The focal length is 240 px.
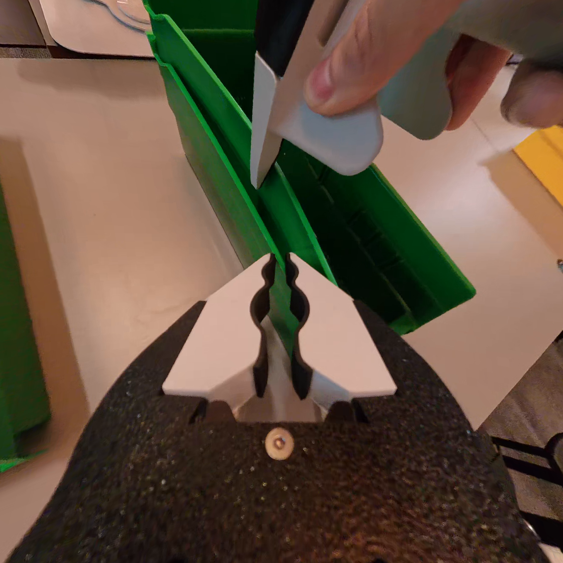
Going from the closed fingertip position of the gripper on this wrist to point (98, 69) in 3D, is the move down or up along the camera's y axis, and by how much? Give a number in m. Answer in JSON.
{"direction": "up", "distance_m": 0.236}

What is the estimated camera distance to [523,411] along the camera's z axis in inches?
46.96

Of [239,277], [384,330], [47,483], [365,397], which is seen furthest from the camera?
[47,483]

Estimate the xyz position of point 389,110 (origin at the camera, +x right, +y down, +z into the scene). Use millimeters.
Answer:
(62, -98, 136)

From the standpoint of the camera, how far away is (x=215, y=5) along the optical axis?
0.183m

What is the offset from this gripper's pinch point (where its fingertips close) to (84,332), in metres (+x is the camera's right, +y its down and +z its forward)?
(-0.159, 0.056, 0.038)

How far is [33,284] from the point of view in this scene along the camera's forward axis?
19.2 cm

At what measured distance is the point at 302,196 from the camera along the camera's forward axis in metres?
0.232

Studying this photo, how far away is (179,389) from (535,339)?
0.477 meters

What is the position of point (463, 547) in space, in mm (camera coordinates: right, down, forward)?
(29, 43, 38)

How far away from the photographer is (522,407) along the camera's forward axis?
1.199 metres

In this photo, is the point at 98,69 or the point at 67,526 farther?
the point at 98,69

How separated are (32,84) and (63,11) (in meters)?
0.126

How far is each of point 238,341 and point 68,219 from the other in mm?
239

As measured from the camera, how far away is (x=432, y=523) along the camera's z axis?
4.0cm

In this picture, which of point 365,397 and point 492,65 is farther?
point 492,65

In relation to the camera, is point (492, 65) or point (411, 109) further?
point (411, 109)

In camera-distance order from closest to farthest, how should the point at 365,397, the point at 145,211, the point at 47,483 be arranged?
the point at 365,397, the point at 47,483, the point at 145,211

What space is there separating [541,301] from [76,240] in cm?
61.4

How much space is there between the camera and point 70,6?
292 millimetres

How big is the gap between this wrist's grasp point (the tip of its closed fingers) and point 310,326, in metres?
0.076

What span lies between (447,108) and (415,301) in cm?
12.3

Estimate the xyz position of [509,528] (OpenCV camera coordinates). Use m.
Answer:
(0.041, 0.044, 0.042)

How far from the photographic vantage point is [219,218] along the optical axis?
0.246m

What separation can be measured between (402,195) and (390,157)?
7.3cm

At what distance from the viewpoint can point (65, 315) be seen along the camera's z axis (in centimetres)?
19.1

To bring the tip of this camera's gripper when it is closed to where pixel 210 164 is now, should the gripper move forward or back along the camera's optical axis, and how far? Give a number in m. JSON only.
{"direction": "forward", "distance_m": 0.032}
